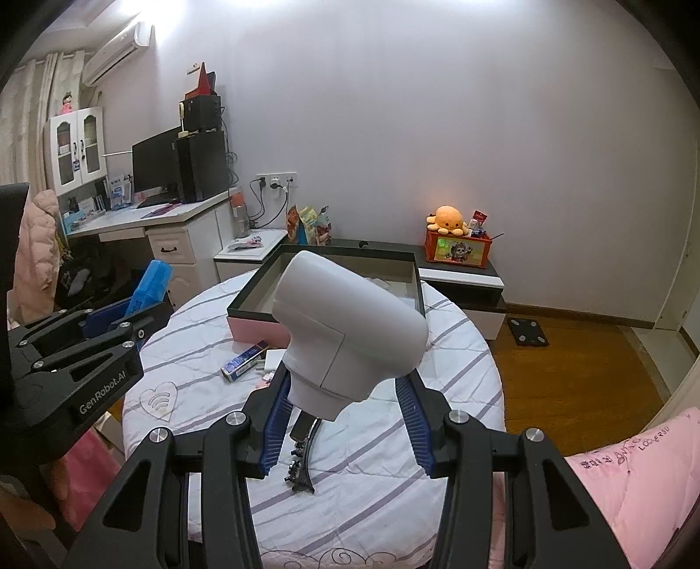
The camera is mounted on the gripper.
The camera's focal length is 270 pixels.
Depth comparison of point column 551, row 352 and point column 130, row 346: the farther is point column 551, row 352.
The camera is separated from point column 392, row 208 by 55 inches.
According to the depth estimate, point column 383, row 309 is 3 inches from the camera.
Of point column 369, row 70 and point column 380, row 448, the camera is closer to point column 380, row 448.
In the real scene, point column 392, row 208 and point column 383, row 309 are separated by 56 inches, point to point.
